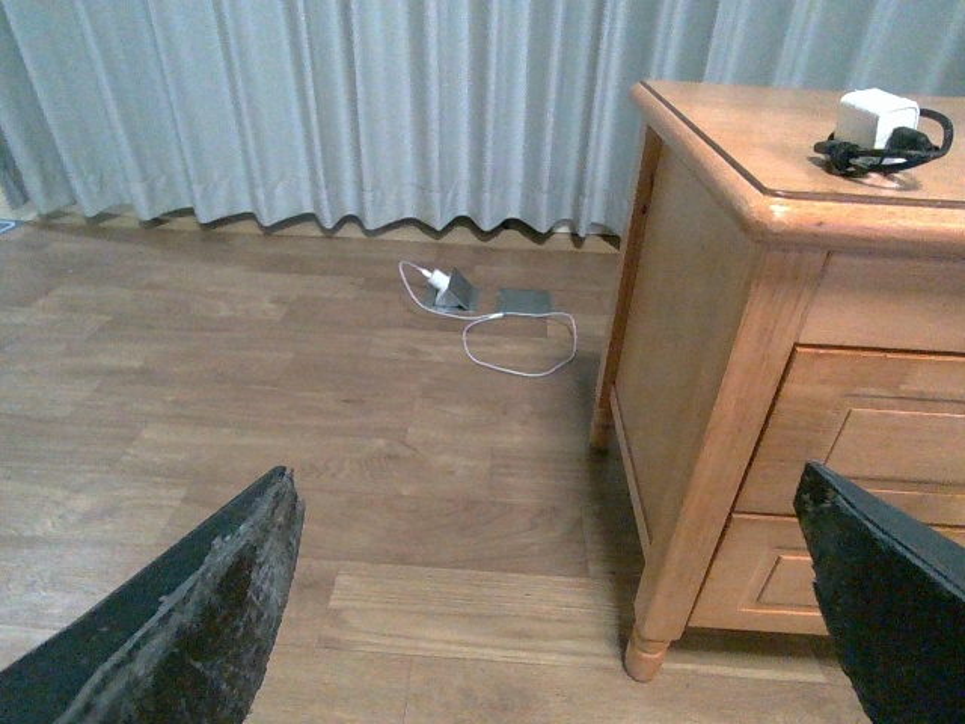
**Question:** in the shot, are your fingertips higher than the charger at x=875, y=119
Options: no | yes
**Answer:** no

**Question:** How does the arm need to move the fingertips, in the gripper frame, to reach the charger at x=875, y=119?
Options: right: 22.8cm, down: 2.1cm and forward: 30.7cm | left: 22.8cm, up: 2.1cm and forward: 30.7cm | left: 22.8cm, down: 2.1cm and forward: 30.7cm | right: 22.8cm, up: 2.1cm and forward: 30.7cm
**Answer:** right: 22.8cm, up: 2.1cm and forward: 30.7cm

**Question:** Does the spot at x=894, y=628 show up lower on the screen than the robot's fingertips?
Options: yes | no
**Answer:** yes

